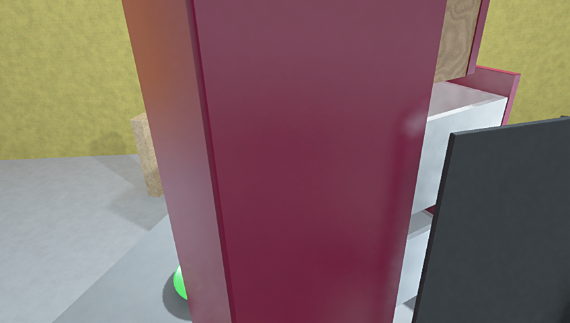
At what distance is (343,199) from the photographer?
1.114 feet

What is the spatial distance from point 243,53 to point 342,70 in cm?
8.5

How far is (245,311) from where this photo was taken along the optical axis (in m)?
0.333

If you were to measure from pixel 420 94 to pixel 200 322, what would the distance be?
0.470m

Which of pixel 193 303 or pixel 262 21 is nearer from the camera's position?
pixel 262 21

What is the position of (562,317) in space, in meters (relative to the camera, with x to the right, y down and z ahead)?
(0.420, 0.236, 0.538)

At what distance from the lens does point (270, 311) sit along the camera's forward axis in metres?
0.351

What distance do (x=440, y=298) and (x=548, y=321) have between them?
0.767ft

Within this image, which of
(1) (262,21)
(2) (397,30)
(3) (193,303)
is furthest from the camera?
(3) (193,303)

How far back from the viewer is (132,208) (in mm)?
2628

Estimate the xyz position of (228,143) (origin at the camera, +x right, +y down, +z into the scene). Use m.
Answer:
(-0.040, -0.013, 0.253)

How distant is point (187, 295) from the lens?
0.632 metres

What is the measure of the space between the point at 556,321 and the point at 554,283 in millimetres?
99

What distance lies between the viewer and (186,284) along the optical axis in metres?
0.605

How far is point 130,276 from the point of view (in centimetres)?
82.9

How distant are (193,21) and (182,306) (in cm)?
67.9

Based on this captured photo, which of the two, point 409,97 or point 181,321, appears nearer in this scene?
point 409,97

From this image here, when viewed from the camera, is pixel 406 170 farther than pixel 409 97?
Yes

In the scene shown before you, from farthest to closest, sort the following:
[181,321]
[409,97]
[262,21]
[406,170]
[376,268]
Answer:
[181,321] → [376,268] → [406,170] → [409,97] → [262,21]

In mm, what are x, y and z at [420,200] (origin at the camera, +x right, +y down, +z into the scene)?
(168, 48, 441)

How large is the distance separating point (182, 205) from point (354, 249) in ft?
0.664

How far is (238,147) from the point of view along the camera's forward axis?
25.9 cm

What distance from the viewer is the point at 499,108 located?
0.450 meters
